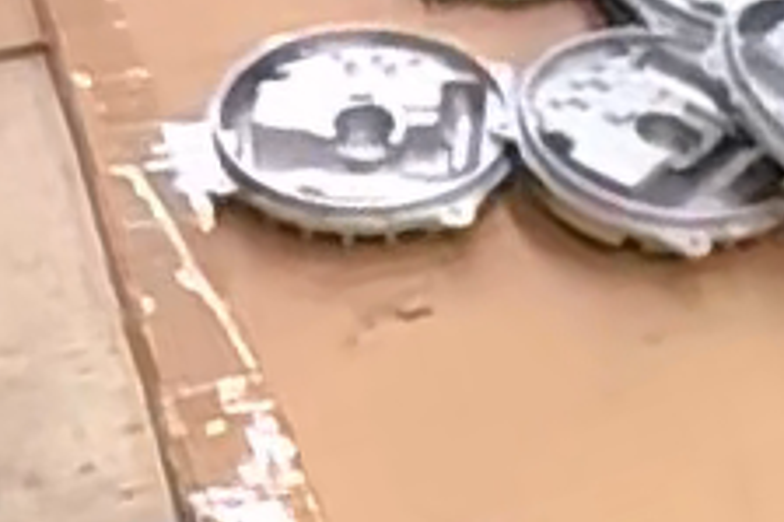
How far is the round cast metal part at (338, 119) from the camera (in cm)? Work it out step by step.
Opposite edges: (164, 132), (509, 132)
True size ≈ 12.6 cm
Size in pixels = 509 − 164 = 345 px
Focal length ≈ 1960 px
Depth = focal length × true size / size in pixels = 1960 × 12.6 / 345 = 71.6 cm
